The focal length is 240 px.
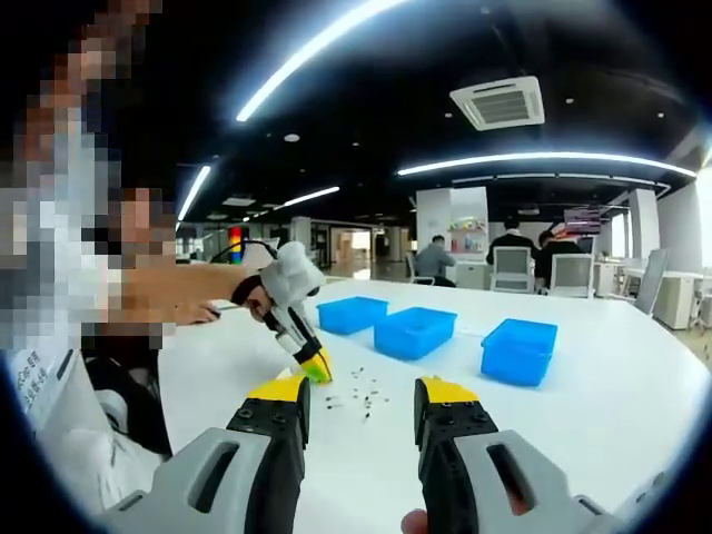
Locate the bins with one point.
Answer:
[415, 330]

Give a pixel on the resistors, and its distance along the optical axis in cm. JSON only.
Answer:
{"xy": [366, 398], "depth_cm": 29.1}

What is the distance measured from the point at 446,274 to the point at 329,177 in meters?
3.021

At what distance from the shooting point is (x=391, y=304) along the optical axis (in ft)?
2.810

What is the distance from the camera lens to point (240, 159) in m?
3.435

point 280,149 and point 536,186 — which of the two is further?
point 536,186

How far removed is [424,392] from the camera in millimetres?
91

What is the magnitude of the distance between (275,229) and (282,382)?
17.736 feet

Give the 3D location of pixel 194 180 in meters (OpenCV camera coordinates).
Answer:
(-3.239, -1.708, 3.457)

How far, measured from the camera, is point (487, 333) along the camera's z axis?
0.506 m

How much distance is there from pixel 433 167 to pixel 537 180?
2.600 meters

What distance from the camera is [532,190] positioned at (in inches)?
166.08

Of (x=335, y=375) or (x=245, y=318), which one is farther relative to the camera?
(x=245, y=318)

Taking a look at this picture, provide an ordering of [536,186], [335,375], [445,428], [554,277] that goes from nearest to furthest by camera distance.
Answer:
[445,428] → [335,375] → [554,277] → [536,186]

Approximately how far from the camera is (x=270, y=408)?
0.073m

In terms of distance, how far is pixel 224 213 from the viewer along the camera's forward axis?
193.69 inches

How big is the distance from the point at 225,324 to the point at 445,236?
435.0cm

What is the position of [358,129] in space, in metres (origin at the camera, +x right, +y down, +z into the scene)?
(-0.040, -1.935, 2.852)

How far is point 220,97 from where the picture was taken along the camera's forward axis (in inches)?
68.49
